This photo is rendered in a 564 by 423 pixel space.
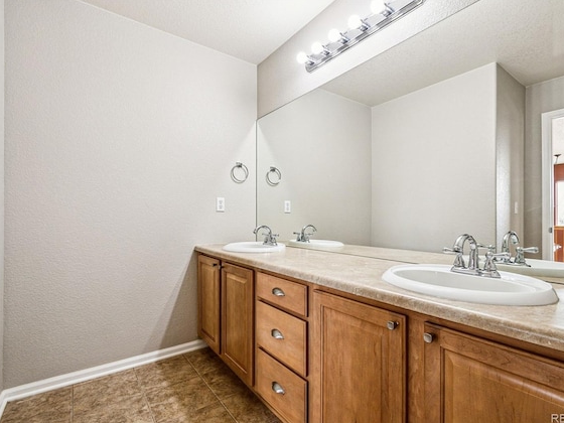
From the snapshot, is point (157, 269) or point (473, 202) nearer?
point (473, 202)

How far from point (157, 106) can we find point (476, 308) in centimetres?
226

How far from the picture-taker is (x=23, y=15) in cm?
174

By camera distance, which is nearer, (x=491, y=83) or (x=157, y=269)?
(x=491, y=83)

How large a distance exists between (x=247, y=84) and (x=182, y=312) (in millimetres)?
1987

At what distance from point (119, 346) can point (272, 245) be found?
1.23m

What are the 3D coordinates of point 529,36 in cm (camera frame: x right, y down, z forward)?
(93, -65, 105)

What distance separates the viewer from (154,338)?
2.14 metres

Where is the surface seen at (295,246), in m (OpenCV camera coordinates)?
(0.11, 0.26, 2.16)

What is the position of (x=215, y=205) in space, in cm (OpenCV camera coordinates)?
(-54, -5, 241)

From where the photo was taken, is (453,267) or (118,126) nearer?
(453,267)

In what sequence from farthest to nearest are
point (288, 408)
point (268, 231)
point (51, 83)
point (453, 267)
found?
point (268, 231)
point (51, 83)
point (288, 408)
point (453, 267)

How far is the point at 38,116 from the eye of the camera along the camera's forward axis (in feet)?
5.83

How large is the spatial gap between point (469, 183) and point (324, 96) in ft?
3.76

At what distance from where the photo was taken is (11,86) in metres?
1.71

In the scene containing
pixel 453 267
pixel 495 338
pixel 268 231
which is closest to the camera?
pixel 495 338

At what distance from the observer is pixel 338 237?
187cm

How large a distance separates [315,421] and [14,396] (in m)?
1.74

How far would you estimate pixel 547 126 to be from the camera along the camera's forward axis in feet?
3.25

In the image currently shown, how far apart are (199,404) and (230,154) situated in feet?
5.80

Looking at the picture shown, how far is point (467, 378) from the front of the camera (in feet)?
2.25

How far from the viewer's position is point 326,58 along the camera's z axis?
190 cm

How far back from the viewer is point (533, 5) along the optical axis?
1033 mm
